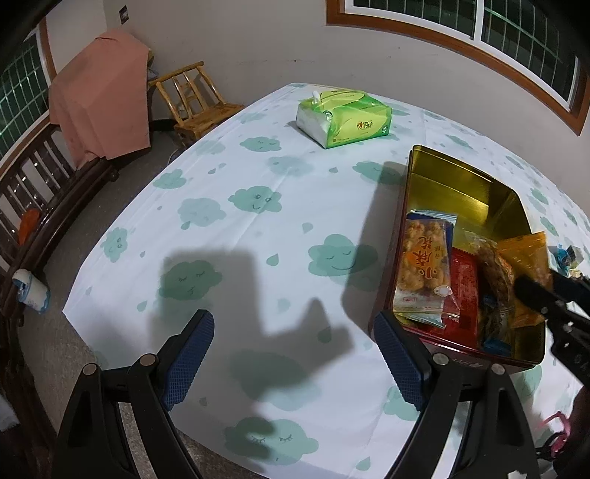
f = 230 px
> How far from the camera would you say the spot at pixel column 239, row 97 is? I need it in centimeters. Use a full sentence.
The spot at pixel column 239, row 97 lies at roughly 131.8 centimeters from the camera.
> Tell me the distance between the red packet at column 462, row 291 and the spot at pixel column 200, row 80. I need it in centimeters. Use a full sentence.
Taking depth into account, the red packet at column 462, row 291 and the spot at pixel column 200, row 80 are 181.7 centimeters apart.
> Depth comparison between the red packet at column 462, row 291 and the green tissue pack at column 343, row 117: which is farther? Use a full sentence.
Between the green tissue pack at column 343, row 117 and the red packet at column 462, row 291, the one that lies farther from the camera is the green tissue pack.
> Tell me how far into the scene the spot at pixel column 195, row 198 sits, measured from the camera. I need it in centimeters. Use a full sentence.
The range from the camera to the spot at pixel column 195, row 198 is 27.2 centimeters.
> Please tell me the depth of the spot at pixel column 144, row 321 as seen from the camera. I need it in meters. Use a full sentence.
The distance between the lens and the spot at pixel column 144, row 321 is 0.177 meters.
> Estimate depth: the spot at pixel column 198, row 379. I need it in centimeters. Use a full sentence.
The spot at pixel column 198, row 379 appears at a camera distance of 14.8 centimeters.
